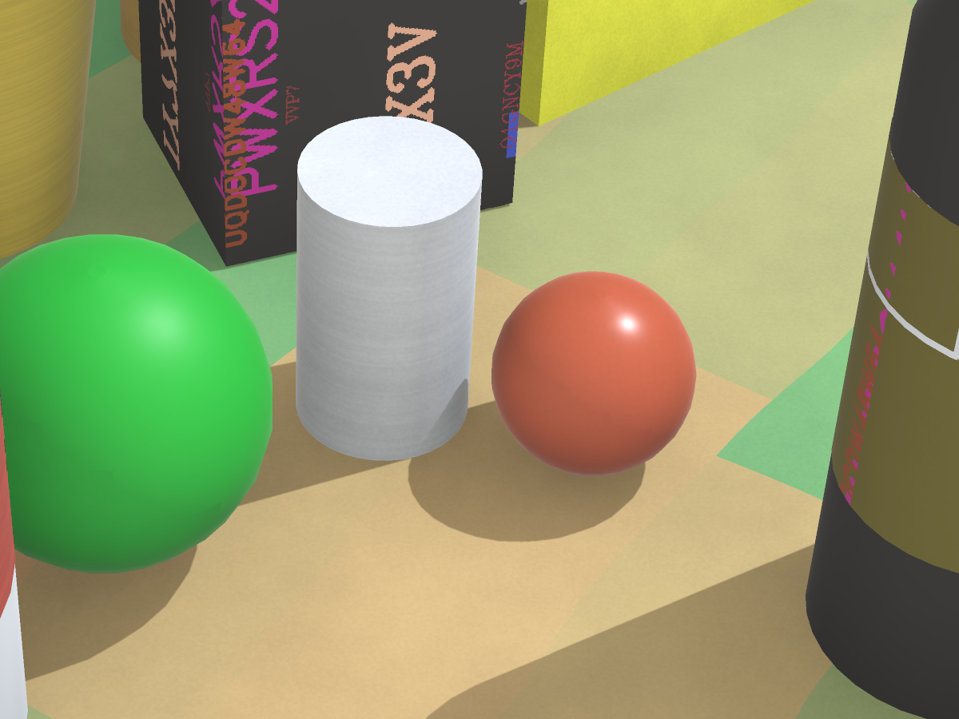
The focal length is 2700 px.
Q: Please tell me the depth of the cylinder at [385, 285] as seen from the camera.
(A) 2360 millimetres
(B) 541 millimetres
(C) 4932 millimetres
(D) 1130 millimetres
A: (B)
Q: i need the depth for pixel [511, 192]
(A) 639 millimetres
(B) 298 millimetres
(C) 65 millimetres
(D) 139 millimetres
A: (A)
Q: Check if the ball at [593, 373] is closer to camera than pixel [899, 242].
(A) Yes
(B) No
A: (B)
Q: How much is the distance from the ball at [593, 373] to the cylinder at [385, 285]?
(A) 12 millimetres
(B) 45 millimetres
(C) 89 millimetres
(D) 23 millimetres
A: (B)
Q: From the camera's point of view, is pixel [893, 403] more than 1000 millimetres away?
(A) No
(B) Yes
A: (A)
